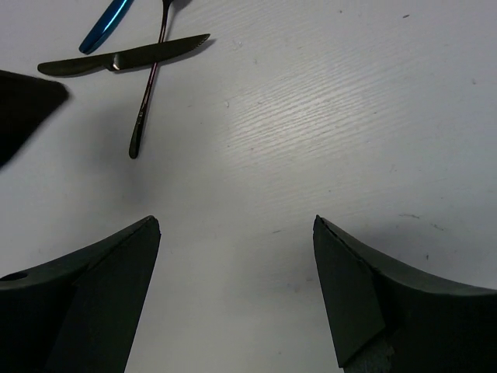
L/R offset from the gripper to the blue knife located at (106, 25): left: 14.7 centimetres
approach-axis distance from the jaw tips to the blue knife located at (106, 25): 25.5 centimetres
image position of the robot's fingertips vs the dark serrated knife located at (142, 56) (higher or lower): lower
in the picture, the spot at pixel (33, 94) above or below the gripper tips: above
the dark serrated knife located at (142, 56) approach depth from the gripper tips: 21.8 centimetres
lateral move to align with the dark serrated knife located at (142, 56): left: 10.3 centimetres
